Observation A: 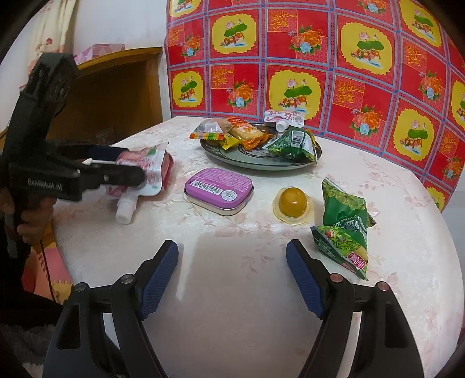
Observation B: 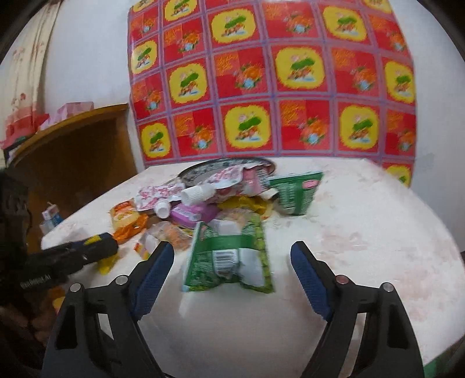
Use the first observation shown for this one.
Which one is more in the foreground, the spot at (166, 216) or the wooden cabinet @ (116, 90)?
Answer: The spot at (166, 216), by the look of it.
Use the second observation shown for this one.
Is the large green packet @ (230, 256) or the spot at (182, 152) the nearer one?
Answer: The large green packet @ (230, 256) is closest.
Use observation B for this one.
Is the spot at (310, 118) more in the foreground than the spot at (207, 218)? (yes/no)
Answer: no
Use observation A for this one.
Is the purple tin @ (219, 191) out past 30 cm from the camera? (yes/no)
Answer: no
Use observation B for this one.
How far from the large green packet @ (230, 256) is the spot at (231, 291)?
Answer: ~3.2 cm
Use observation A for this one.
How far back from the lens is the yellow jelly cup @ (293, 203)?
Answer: It's 14.5 cm away.
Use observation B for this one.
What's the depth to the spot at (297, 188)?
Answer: Its depth is about 16.7 cm.
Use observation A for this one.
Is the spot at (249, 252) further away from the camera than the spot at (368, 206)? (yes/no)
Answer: no
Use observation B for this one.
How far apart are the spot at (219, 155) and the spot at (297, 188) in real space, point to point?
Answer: 34.8 cm
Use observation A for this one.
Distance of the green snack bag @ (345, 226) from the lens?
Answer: 10.4 cm, roughly.
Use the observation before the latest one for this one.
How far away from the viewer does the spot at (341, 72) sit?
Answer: Roughly 24.3 cm from the viewpoint.
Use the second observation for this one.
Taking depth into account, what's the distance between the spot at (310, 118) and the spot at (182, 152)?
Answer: It comes to 36.4 cm.
